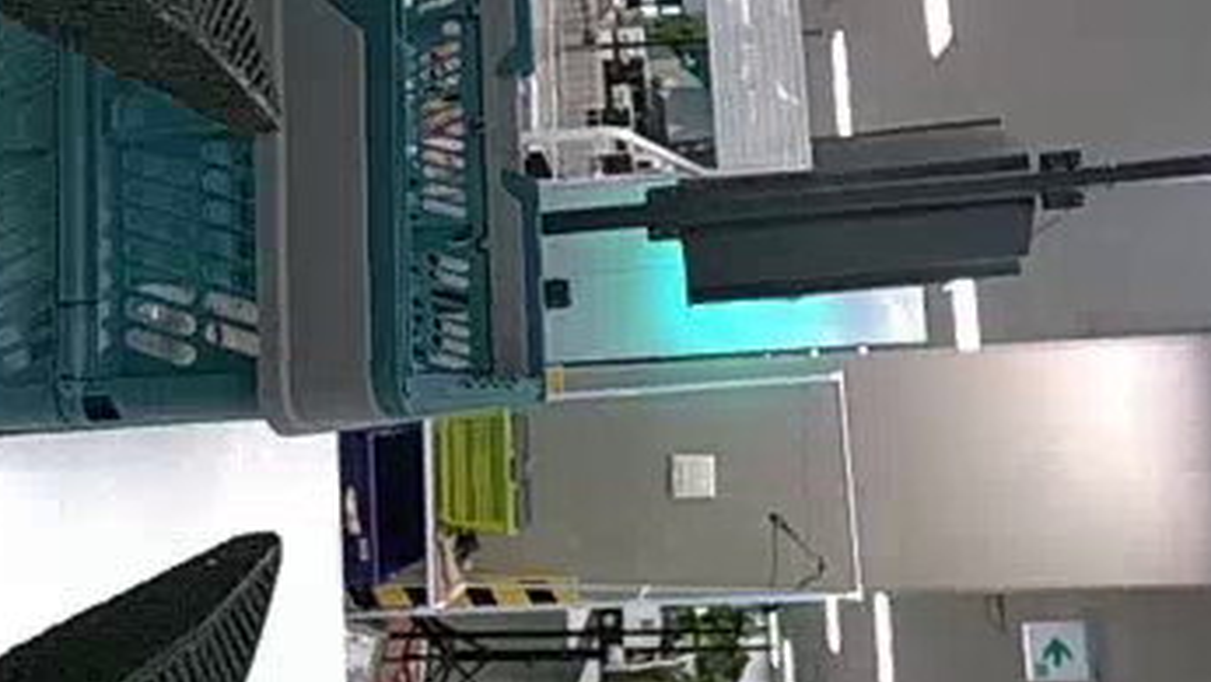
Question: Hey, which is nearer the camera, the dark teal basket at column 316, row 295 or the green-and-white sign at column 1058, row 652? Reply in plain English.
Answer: The dark teal basket at column 316, row 295 and the green-and-white sign at column 1058, row 652 differ in depth, and the closer of them is the dark teal basket.

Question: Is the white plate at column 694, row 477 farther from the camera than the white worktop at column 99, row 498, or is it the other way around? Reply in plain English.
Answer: As for the white plate at column 694, row 477 and the white worktop at column 99, row 498, the farther away is the white plate.

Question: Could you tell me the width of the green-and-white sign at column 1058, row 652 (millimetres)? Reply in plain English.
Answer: The green-and-white sign at column 1058, row 652 measures 257 mm across.

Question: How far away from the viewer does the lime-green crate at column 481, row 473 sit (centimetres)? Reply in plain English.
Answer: The lime-green crate at column 481, row 473 has a depth from the camera of 203.7 cm.

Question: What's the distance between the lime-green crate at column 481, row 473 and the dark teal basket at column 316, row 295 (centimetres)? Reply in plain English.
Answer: The actual distance between the lime-green crate at column 481, row 473 and the dark teal basket at column 316, row 295 is close to 179.4 cm.

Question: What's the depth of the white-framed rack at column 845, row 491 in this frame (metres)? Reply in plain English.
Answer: The camera is separated from the white-framed rack at column 845, row 491 by 2.164 m.

